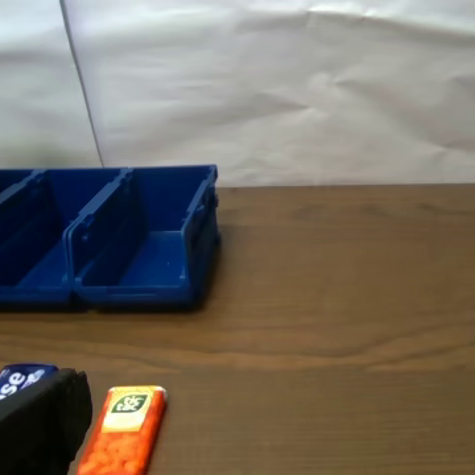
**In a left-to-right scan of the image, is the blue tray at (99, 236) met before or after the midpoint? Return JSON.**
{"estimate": "before"}

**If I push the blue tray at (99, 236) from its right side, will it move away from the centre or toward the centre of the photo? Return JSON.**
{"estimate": "away from the centre"}

